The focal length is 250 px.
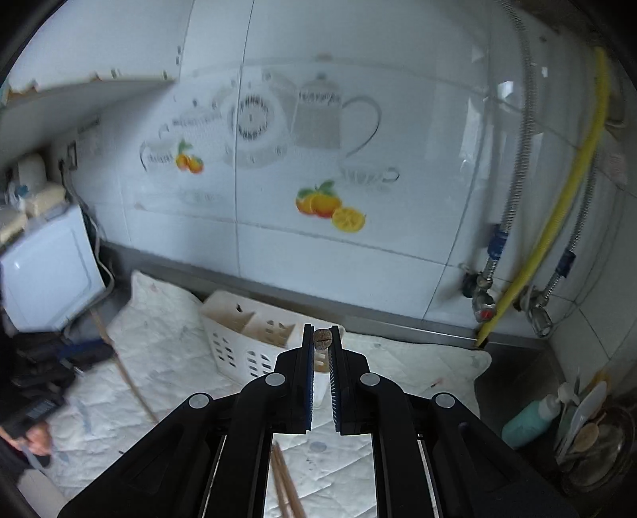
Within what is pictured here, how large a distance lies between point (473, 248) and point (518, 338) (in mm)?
233

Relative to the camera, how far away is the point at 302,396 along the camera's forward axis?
7.2 centimetres

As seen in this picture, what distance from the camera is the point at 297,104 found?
0.262 m

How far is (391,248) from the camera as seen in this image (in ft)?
1.100

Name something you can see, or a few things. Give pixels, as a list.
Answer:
- holder (255, 339)

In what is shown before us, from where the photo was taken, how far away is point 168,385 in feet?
1.083

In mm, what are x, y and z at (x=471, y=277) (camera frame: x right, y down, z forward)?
(230, 10, 314)

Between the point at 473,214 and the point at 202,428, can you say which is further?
the point at 473,214

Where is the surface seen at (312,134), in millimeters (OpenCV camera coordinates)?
(-6, -174, 280)

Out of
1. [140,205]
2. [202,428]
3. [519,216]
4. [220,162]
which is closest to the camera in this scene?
[202,428]

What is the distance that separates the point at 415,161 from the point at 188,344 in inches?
19.17

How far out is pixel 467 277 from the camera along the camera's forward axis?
0.321m

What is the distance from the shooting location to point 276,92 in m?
0.257

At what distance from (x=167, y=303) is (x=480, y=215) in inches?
23.82

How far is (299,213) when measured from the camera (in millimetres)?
342

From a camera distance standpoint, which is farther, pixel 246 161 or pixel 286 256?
pixel 286 256

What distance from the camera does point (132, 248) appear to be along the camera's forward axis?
0.479 meters

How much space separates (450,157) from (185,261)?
49.5 centimetres
